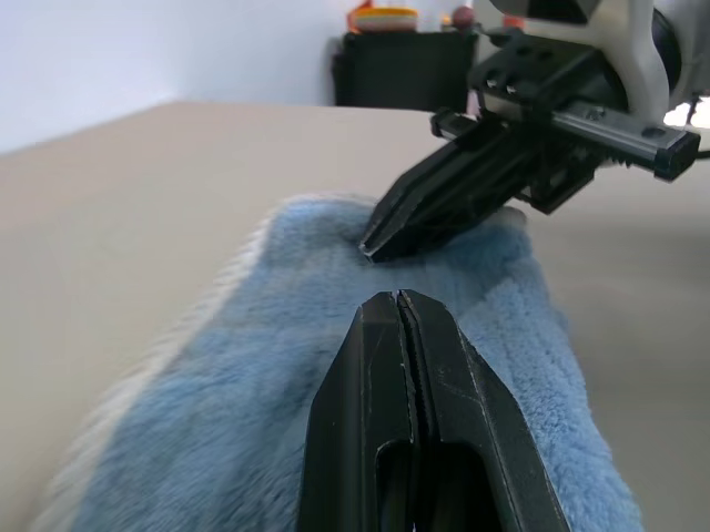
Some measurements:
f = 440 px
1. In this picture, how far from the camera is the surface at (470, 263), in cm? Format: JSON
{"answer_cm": 16.7}
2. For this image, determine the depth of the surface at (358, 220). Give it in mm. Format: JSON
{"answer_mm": 178}
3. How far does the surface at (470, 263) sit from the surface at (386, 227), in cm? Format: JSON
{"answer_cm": 3.5}
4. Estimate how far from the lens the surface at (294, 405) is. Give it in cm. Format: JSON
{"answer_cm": 10.0}
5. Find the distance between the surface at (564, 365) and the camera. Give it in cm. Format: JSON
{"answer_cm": 10.7}
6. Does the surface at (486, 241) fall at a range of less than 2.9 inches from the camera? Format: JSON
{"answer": false}
